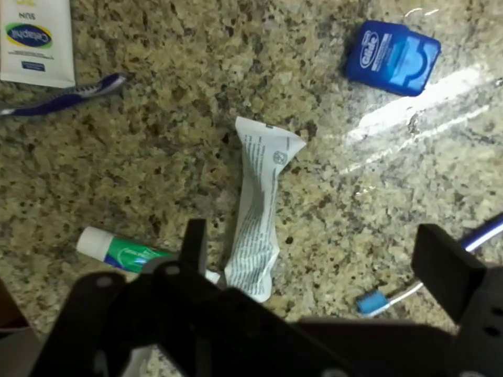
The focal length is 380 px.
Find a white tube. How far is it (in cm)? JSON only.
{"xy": [34, 30], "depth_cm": 29.7}
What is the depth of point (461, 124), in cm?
29.3
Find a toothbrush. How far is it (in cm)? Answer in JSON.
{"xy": [374, 302], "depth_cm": 32.5}
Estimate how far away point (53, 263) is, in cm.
34.7
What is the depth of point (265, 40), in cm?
28.6
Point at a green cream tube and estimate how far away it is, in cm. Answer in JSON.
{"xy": [111, 249], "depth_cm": 31.4}
